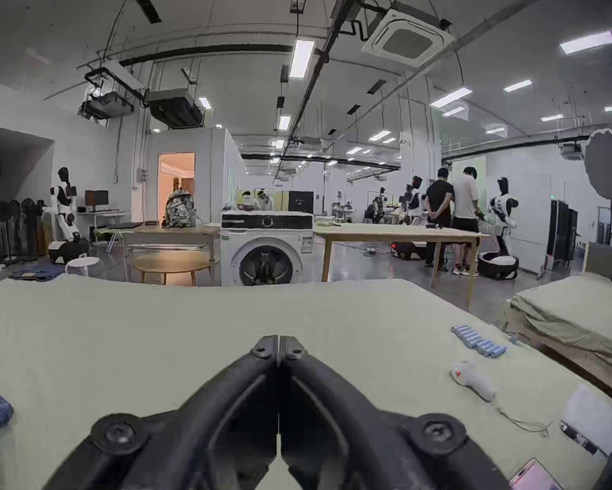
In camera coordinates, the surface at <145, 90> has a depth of 379 cm.
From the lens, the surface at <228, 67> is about 523 cm away.
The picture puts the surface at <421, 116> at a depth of 564 cm.
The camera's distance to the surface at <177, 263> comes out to 160 cm.
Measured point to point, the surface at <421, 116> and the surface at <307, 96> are 349 cm apart.
